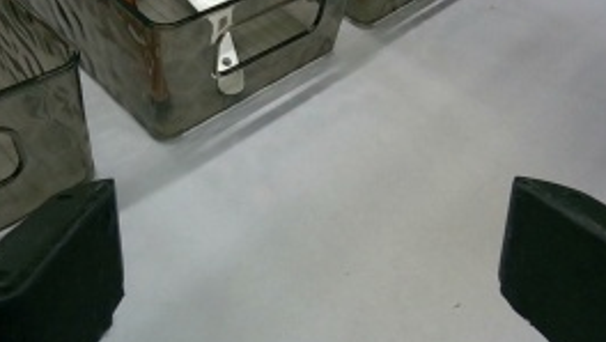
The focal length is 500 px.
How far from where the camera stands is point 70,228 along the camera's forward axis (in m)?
0.08

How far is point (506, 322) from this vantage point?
242mm

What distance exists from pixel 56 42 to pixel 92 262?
0.14 metres

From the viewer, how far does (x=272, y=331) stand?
21.4 cm

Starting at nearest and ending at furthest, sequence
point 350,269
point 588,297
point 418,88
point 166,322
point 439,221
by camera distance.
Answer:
point 588,297, point 166,322, point 350,269, point 439,221, point 418,88

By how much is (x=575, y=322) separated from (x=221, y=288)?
0.17m

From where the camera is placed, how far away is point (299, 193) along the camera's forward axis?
265mm

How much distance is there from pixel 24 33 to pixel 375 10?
23.8 centimetres

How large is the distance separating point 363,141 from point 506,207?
0.09 m

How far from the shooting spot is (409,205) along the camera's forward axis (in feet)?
0.90

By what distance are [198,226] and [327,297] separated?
0.229 ft

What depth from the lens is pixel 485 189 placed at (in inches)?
11.55

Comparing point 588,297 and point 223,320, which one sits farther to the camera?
point 223,320

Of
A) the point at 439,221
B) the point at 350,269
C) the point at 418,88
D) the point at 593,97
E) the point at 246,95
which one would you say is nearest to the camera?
the point at 350,269

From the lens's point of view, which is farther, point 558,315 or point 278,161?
point 278,161

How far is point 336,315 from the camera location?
225mm

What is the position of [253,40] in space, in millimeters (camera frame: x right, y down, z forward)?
(-34, -88, 334)

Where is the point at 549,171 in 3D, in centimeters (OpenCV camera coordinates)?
(15.1, 0.0, 31.5)

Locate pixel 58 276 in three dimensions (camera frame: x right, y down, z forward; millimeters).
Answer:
(-37, 16, 73)

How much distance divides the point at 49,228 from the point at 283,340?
15.3 centimetres

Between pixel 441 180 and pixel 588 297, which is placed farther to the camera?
pixel 441 180

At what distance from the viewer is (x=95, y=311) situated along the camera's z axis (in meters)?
0.09

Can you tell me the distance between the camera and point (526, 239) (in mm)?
89
